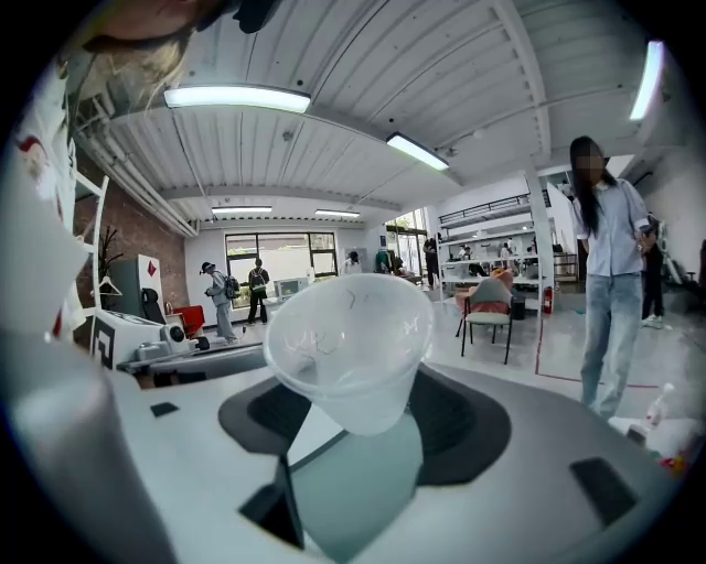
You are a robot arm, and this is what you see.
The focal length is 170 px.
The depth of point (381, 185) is 3.349 meters.
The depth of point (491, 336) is 1.832 meters.
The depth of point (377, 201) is 4.255 meters.
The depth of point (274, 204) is 3.653 meters.
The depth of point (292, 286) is 2.262 meters.
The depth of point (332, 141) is 1.945 meters.
